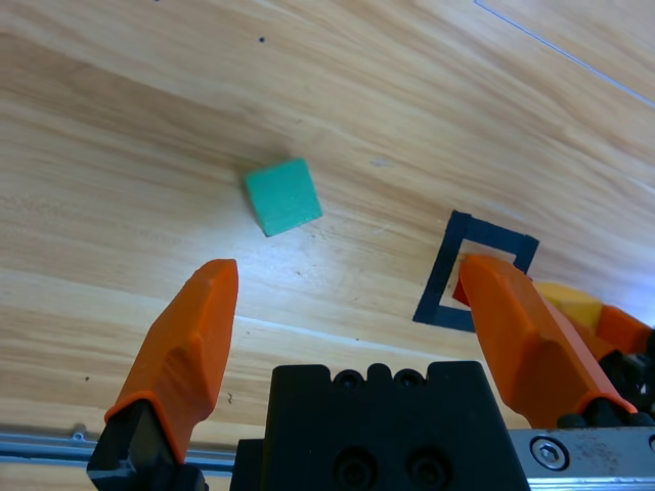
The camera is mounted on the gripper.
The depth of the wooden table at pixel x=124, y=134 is 26.0 centimetres.
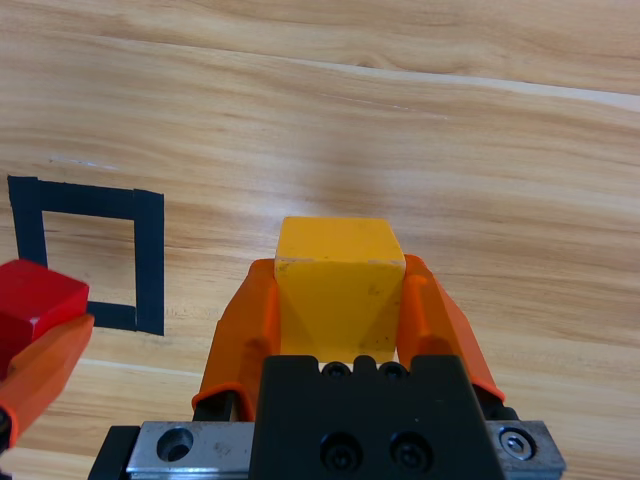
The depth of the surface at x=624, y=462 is 29.5 centimetres.
